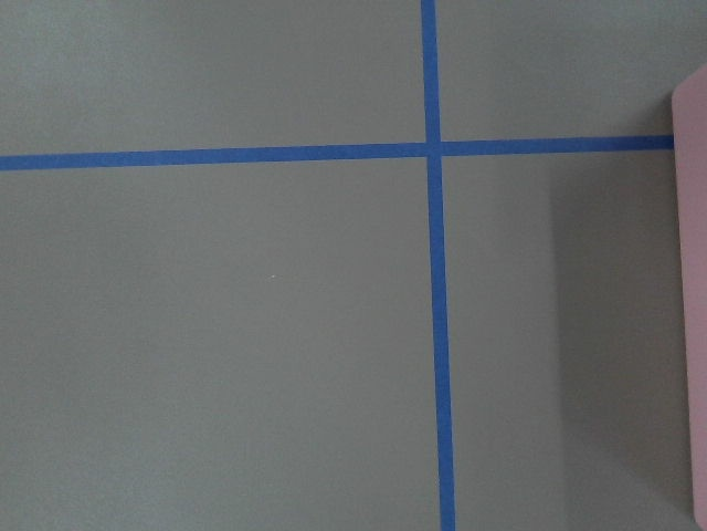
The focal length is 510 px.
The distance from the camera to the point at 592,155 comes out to 13.8 inches.
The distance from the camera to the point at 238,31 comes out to 14.0 inches.
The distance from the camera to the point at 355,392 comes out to 13.7 inches.
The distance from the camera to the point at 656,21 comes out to 13.9 inches.
